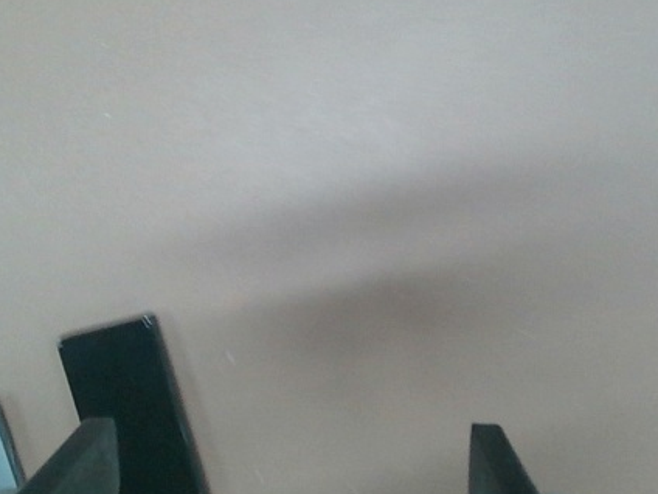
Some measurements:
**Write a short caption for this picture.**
Gripper above a pale surface with a dark rectangular object

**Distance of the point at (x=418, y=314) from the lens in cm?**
42.2 centimeters

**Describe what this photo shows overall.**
The view looks down on a plain, pale greyish-beige surface with soft shadows across it. A flat, dark rectangular object lies at the lower left, with part of another object at the left edge. Two dark gripper fingers poke in from the bottom of the frame.

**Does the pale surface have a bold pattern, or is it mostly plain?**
Mostly plain

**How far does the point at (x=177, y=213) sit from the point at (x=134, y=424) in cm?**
15.4 centimeters

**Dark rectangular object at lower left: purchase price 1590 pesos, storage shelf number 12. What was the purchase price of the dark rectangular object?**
1590 pesos

